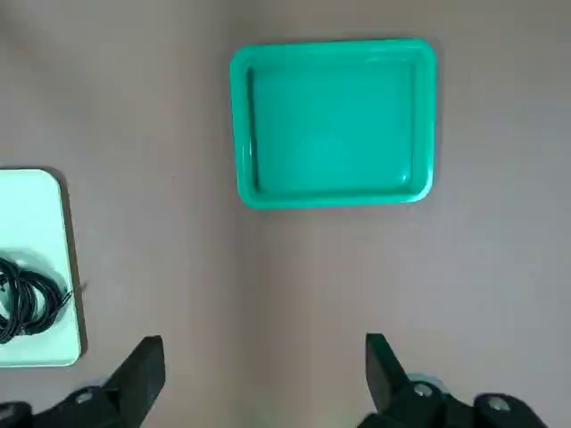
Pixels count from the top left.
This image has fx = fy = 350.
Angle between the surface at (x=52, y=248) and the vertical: 89°
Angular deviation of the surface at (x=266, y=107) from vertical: 90°
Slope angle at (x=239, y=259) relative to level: 0°
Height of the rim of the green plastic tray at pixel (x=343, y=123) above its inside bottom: 2.7 cm
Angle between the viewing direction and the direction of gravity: 10°
